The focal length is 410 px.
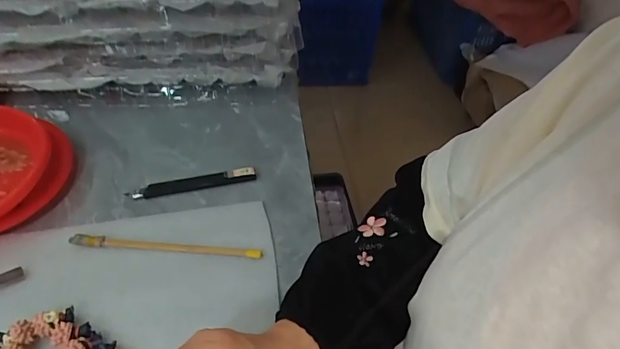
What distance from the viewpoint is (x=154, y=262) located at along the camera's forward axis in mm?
388

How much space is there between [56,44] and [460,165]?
1.574ft

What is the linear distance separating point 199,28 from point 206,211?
229 millimetres

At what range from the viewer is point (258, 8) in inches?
19.33

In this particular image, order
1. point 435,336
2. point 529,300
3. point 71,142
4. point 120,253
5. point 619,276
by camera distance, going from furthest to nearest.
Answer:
point 71,142
point 120,253
point 435,336
point 529,300
point 619,276

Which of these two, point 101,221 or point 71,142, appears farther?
point 71,142

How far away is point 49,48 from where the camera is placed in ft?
1.642

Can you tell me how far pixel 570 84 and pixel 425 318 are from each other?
0.173 meters

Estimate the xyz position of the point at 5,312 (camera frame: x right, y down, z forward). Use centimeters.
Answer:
(-25.9, 11.8, 34.5)

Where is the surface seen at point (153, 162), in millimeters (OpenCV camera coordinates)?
(-187, -14, 492)

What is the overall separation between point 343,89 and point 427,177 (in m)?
1.851

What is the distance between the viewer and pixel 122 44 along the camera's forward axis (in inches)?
19.80

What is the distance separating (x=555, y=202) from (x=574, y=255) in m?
0.033

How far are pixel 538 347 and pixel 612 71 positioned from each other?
154mm

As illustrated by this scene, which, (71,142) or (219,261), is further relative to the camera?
(71,142)

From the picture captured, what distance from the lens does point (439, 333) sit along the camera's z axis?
268 mm

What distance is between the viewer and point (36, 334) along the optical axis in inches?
12.88

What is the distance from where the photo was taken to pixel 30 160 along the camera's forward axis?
442 mm

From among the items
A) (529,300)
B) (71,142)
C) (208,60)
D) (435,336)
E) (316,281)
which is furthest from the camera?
(208,60)

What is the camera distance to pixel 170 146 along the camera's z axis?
507mm

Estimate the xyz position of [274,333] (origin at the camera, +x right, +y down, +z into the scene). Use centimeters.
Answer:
(-2.6, 11.4, 29.5)

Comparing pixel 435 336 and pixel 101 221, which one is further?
pixel 101 221

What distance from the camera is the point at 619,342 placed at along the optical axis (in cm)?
17.9
